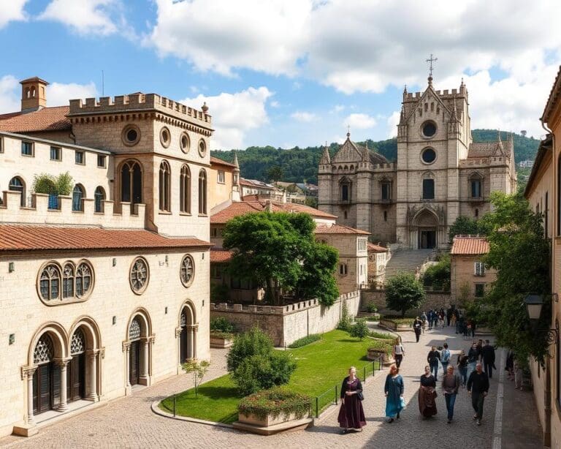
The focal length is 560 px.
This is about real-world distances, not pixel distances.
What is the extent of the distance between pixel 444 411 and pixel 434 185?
61.7m

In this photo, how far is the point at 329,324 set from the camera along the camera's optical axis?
46.9 metres

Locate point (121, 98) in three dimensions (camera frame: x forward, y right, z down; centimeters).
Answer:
(2838, -805, -638)

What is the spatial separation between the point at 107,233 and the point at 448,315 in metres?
33.3

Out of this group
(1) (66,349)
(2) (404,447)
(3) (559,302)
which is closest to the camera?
(3) (559,302)

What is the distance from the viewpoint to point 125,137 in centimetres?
2852

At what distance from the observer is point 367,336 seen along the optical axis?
4234 cm

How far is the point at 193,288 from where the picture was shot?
3047cm

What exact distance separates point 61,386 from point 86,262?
15.7 ft

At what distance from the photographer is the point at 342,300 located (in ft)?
165

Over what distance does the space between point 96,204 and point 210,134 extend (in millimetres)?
8367

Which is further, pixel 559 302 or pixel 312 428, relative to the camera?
pixel 312 428

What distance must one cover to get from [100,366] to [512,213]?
22598 millimetres

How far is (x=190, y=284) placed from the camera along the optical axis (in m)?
30.1

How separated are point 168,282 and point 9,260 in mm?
10146

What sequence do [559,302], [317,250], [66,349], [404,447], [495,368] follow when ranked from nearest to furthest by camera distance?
[559,302], [404,447], [66,349], [495,368], [317,250]

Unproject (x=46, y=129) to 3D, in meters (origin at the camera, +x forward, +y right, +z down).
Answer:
(30.66, -12.82, -5.18)

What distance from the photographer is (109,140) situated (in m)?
28.7

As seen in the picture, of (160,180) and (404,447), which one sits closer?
(404,447)

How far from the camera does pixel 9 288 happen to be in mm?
18734

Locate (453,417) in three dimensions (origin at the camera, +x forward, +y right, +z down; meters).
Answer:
(20.36, 6.28, 7.00)

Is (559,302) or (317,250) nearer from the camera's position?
(559,302)

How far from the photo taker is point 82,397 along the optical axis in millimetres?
22891
